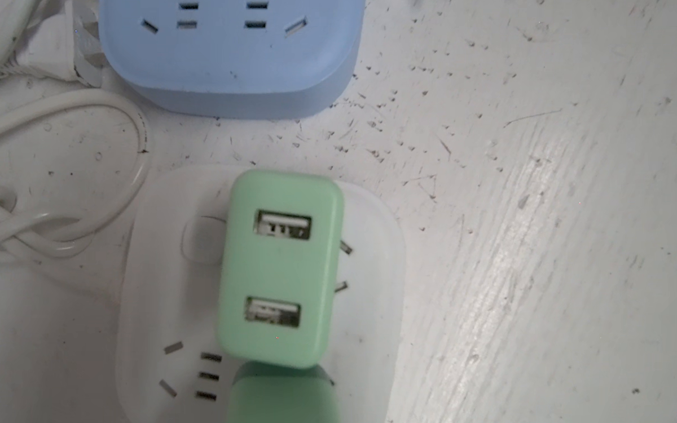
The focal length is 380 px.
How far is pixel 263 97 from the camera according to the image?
0.137 metres

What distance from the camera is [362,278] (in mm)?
126

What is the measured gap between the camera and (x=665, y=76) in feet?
0.541

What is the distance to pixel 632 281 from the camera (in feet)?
0.517

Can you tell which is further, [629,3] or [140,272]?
[629,3]

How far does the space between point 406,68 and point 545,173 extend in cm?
6.6

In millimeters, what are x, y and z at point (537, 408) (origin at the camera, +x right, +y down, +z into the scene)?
(74, 71, 152)

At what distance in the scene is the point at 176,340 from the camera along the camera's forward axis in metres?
0.124

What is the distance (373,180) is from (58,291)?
148 mm

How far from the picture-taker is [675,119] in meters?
0.163

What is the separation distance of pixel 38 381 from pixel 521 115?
23.2 cm

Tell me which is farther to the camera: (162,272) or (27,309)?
(27,309)

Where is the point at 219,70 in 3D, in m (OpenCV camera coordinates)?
(-0.042, -0.046, 0.133)

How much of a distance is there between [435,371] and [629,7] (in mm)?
147

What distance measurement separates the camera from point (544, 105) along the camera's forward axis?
164 millimetres

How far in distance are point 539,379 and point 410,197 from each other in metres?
0.081

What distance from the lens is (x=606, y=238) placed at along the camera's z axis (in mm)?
159

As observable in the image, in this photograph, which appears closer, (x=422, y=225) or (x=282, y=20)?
(x=282, y=20)

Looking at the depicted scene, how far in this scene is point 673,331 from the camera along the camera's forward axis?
15.6cm

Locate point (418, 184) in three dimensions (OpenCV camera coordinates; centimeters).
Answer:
(3.1, -0.9, 16.0)

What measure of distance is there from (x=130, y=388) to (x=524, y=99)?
0.588 ft
